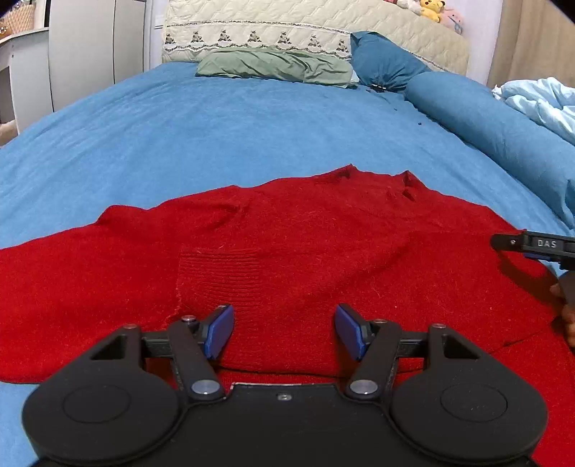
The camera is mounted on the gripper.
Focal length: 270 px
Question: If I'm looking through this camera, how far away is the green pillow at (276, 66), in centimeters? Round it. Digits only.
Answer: 84

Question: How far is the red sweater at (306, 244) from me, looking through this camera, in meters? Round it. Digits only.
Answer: 0.18

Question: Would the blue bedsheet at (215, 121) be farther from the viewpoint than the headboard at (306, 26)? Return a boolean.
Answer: False

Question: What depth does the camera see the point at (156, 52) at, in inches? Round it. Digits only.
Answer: 43

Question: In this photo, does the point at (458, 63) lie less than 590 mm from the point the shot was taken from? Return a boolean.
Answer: False

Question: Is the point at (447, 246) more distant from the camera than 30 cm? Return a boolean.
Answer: False

